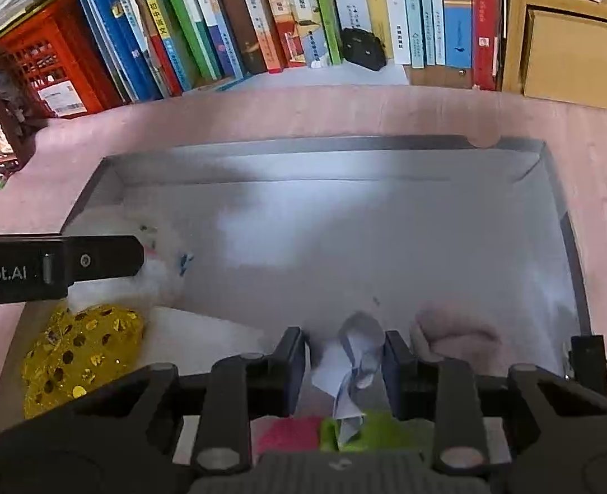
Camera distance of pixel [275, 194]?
Roughly 10.1 inches from the viewpoint.
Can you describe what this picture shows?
A black two-fingered gripper is over a shallow grey box holding several soft-looking items, including a shiny gold one with sequins, with a row of books and a red-orange crate behind it.
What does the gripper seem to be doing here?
It seems to be picking up or putting down a thin, pale, ribbon-like piece in the grey box.
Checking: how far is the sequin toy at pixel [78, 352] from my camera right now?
Estimated at 6.2 inches.
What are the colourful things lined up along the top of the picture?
They are books standing in a row.
